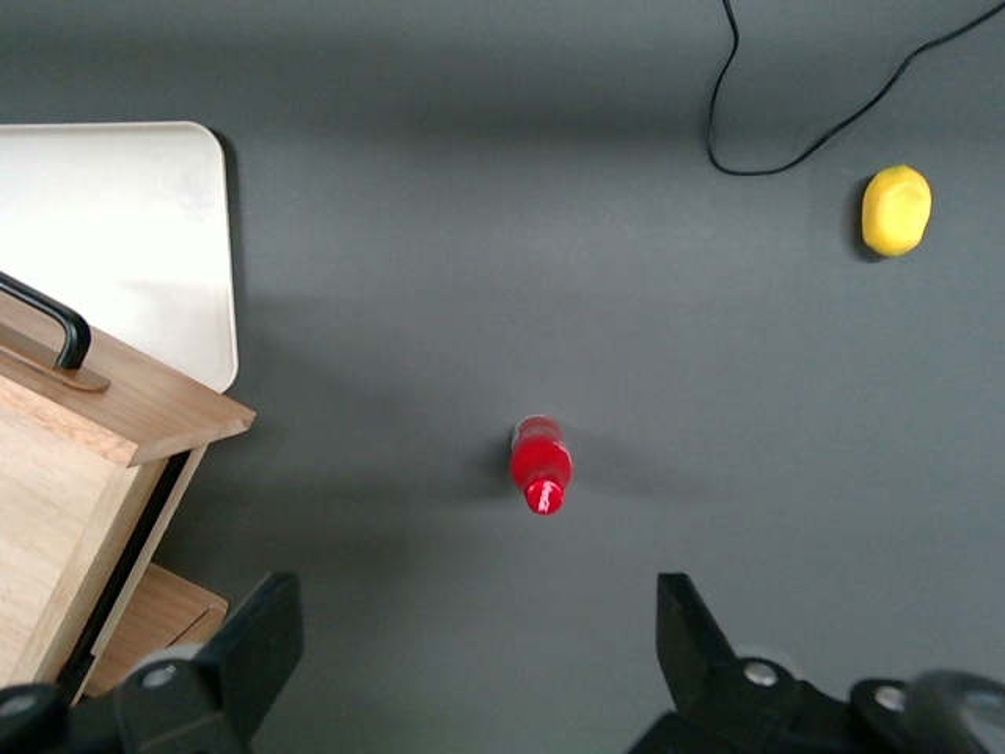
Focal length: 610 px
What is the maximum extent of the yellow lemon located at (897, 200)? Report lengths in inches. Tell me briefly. The length of the yellow lemon located at (897, 200) is about 3 inches.
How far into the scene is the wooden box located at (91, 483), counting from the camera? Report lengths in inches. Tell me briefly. In camera coordinates, the wooden box located at (91, 483) has a depth of 16 inches.
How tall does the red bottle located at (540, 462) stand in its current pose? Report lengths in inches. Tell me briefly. In this pose, the height of the red bottle located at (540, 462) is 7 inches.
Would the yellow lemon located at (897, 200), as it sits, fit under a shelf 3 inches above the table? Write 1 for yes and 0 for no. 1
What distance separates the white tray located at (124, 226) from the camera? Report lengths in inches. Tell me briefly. The estimated depth of the white tray located at (124, 226) from the camera is 23 inches.
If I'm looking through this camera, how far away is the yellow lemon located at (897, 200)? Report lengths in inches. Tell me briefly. The distance from the camera to the yellow lemon located at (897, 200) is 22 inches.
